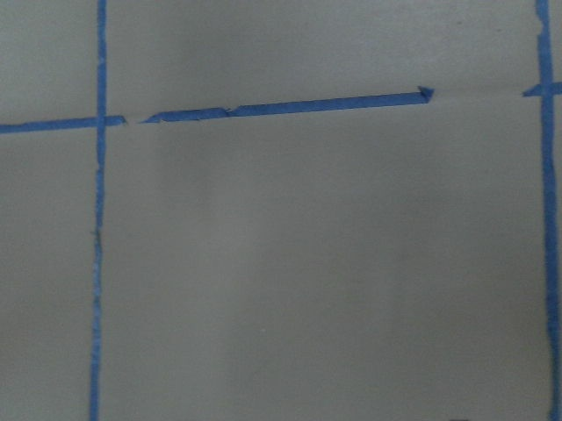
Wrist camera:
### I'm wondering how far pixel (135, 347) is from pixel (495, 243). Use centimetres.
32.9 cm

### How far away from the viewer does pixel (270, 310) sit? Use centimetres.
35.7 cm

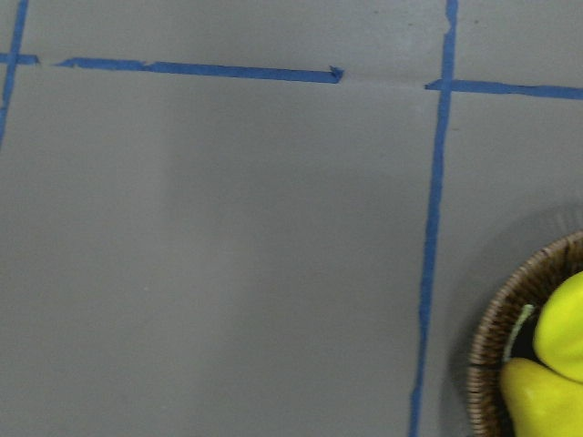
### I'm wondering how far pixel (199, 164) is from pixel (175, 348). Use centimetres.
15.9 cm

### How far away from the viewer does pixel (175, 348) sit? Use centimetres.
35.6 cm

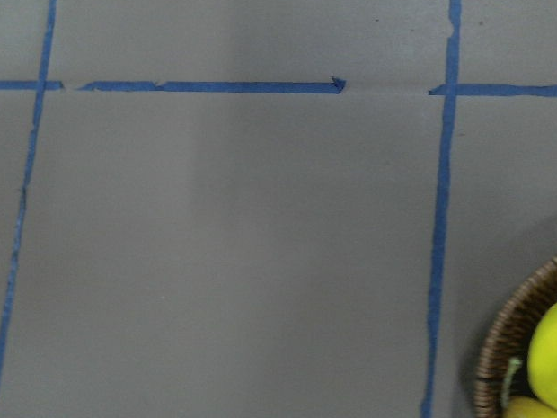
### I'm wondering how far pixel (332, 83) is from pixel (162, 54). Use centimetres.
16.9 cm

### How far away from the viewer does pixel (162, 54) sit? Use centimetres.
40.2 cm

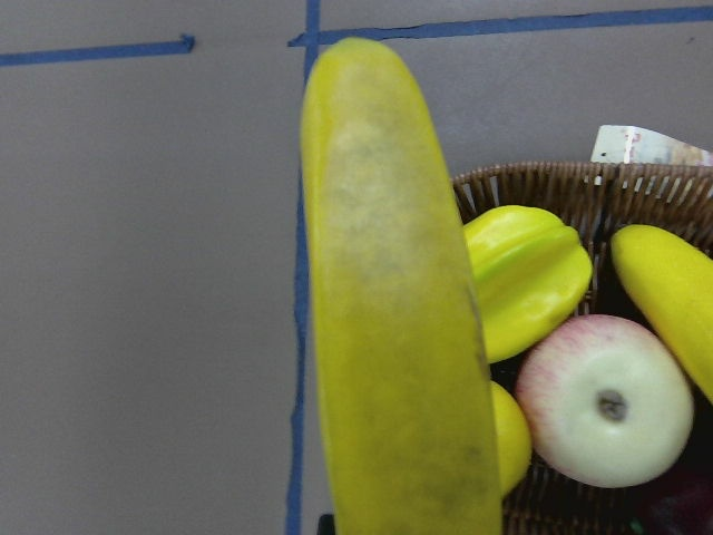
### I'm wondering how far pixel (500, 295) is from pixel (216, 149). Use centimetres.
22.3 cm

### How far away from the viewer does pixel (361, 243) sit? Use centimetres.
13.7 cm

